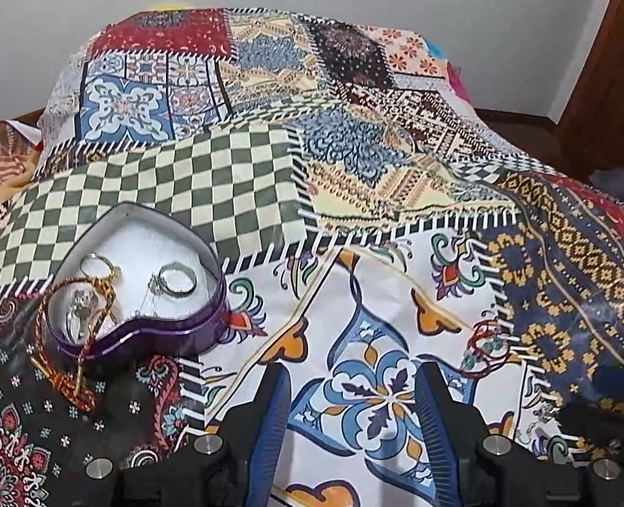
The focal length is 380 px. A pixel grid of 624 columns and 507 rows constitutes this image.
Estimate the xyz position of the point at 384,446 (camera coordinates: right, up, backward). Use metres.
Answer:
(0.033, -0.091, -0.159)

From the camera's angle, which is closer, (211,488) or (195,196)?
(211,488)

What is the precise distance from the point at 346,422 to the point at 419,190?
18.1 cm

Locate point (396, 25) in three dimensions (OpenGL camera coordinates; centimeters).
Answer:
(32.1, 95.6, -133.2)

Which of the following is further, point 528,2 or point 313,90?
point 528,2

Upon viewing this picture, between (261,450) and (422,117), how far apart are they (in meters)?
0.601

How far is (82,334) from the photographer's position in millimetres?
154

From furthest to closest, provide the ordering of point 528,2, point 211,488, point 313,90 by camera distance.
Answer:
1. point 528,2
2. point 313,90
3. point 211,488

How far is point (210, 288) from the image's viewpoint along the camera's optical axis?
0.188 meters

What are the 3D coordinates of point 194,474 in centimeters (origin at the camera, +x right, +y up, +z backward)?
(-2.6, -4.6, -6.7)

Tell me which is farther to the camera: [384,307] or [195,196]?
[195,196]

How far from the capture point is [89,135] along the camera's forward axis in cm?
37.2

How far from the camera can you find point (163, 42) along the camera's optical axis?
497 mm

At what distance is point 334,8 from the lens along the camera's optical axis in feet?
4.026

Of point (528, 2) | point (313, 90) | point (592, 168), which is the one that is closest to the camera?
point (313, 90)

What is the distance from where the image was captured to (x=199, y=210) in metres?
0.243

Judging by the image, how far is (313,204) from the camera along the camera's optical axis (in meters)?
0.238

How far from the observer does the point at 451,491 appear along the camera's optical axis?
0.218 ft

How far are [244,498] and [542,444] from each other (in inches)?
7.09

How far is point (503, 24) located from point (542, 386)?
1851 mm

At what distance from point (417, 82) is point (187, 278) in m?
0.618

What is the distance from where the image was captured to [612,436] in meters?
0.116

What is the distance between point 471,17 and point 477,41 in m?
0.142
